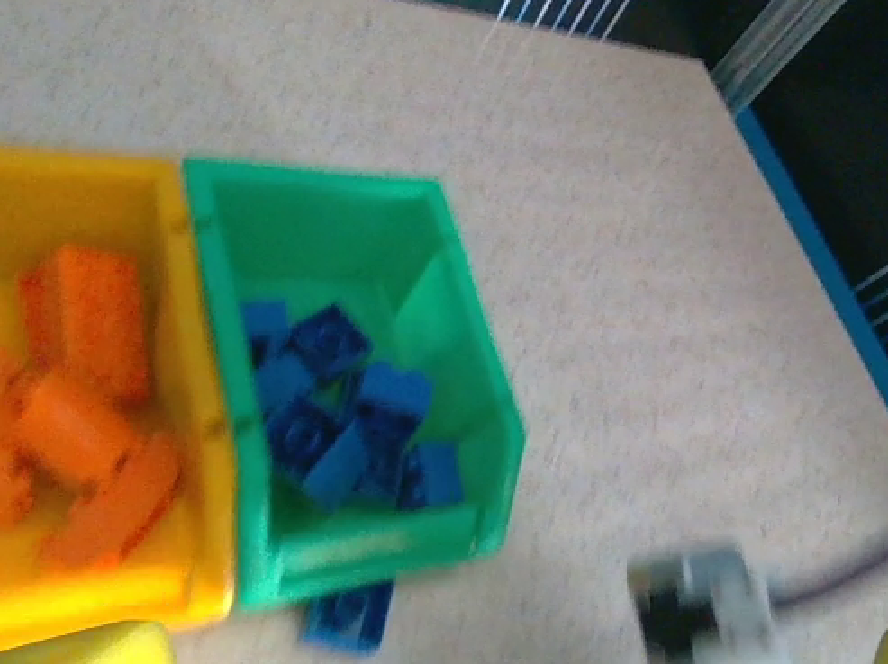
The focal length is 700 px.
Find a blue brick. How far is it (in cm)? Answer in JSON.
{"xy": [350, 619], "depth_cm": 29.3}
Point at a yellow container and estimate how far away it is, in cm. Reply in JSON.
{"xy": [9, 206], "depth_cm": 26.9}
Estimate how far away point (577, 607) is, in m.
0.37
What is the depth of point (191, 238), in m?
0.27
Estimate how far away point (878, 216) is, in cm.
63.4
